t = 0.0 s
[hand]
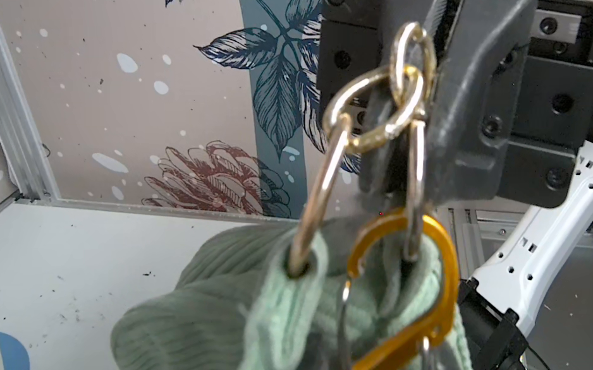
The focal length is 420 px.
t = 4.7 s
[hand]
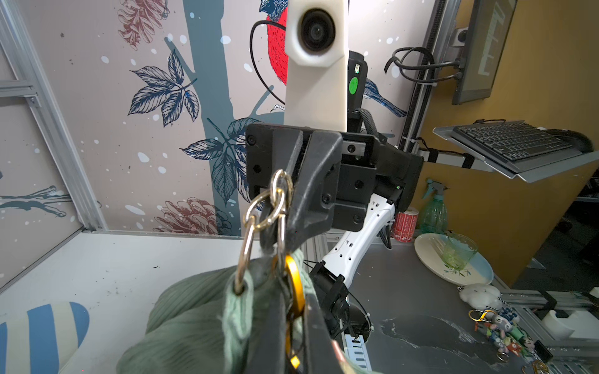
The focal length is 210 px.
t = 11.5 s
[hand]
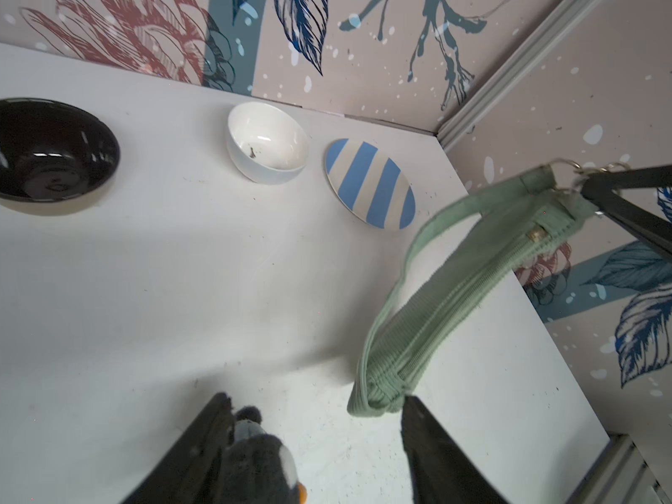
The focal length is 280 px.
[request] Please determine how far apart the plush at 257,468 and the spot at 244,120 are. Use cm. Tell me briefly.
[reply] Somewhere around 38.2 cm.
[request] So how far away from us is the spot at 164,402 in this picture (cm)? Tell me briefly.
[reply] Estimated at 24.7 cm.
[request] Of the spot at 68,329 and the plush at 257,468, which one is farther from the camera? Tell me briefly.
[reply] The spot at 68,329.
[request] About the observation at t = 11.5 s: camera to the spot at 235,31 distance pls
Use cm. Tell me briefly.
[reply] 44.5 cm from the camera.
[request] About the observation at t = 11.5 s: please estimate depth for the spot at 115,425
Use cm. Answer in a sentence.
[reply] It's roughly 22.5 cm from the lens.
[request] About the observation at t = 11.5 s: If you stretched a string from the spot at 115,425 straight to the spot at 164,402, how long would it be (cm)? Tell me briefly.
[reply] About 3.6 cm.
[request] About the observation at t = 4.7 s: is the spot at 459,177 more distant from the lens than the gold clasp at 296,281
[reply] yes
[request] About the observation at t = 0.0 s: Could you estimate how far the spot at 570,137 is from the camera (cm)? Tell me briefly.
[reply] About 13.1 cm from the camera.
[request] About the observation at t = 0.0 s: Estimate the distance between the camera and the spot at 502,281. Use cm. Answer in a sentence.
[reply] Its depth is about 40.8 cm.
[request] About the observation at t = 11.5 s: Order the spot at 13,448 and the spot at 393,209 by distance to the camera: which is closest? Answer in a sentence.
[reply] It's the spot at 13,448.
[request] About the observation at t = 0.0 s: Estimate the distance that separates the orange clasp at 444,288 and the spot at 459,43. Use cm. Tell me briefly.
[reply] Roughly 5.1 cm.
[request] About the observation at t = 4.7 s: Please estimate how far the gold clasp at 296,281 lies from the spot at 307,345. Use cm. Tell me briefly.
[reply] Best guess: 2.2 cm.
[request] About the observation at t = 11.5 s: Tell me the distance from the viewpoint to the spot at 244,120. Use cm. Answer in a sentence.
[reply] The spot at 244,120 sits about 39.4 cm away.
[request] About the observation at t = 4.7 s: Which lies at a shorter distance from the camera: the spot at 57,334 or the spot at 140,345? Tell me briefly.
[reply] Closer: the spot at 140,345
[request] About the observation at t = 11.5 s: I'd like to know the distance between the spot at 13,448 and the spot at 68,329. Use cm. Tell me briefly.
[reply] Estimated: 8.1 cm.
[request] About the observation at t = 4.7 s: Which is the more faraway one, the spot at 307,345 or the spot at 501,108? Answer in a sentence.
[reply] The spot at 501,108 is farther.
